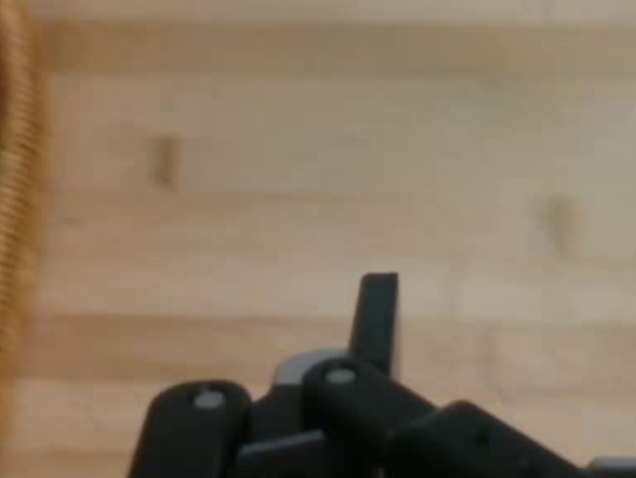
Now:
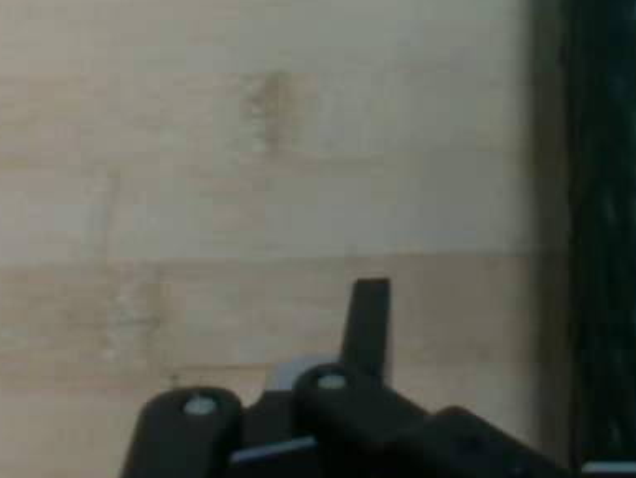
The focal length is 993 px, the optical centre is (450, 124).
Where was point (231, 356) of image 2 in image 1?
[538, 386]
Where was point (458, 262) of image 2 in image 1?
out of view
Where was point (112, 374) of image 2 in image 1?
[461, 393]
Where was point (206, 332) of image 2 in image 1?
[521, 369]
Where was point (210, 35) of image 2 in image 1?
[514, 168]
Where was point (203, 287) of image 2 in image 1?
[517, 339]
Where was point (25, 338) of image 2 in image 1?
[403, 366]
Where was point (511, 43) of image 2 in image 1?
out of view
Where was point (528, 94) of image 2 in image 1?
out of view
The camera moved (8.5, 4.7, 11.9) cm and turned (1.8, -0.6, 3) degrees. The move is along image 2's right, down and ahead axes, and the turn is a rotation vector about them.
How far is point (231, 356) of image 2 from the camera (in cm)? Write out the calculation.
Same point in image 1: (538, 386)
Lens distortion: small
Corrected for the turn = (538, 386) rotated by (-1.8, 0.6, -3) degrees = (564, 415)
Parallax in x = 564 - 231 = 333 px
Pixels from centre = 564 - 450 = 114 px
Depth = (focal length * move right - pixels from centre * move ahead) / parallax = (993 * 8.5 - 114 * 11.9) / 333 = (8440.5 - 1356.6) / 333 = 7083.9 / 333 = 21.3 cm
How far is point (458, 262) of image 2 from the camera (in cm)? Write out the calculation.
Same point in image 1: out of view, so can't triangulate
Depth ≈ 21.8 cm
